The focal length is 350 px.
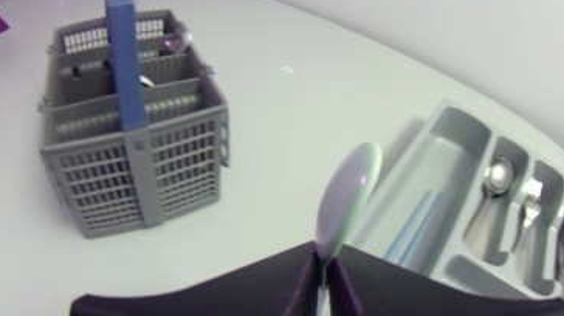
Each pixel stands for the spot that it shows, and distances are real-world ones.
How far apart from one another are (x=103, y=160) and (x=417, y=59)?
0.651 m

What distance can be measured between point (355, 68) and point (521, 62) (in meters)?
0.339

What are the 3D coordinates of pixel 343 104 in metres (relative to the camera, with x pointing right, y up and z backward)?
(0.089, 0.078, -0.507)

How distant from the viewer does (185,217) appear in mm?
327

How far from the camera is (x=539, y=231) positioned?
35.1cm

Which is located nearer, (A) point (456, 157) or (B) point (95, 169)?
(B) point (95, 169)

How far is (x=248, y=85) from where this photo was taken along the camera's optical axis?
0.504m

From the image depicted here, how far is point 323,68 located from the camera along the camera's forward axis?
1.896ft

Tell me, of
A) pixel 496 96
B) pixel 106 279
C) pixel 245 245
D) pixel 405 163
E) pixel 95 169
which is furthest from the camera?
pixel 496 96

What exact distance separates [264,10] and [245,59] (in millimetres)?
246

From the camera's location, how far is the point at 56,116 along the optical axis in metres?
0.247

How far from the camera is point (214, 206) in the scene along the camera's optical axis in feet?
1.123

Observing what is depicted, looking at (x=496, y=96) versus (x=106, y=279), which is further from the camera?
(x=496, y=96)

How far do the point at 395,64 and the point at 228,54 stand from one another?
0.318m

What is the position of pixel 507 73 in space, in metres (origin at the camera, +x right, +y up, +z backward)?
(0.445, 0.171, -0.585)

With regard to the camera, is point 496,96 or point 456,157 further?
point 496,96

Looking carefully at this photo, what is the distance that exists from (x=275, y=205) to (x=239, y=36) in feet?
1.275

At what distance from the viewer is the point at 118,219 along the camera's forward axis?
0.286m

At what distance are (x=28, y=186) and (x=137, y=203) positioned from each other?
0.161 meters

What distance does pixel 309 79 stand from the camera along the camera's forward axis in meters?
0.543

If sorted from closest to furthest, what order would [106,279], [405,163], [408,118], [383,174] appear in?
1. [106,279]
2. [405,163]
3. [383,174]
4. [408,118]

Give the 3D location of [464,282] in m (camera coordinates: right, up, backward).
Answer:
(0.168, -0.119, -0.285)

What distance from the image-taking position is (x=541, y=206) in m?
0.370
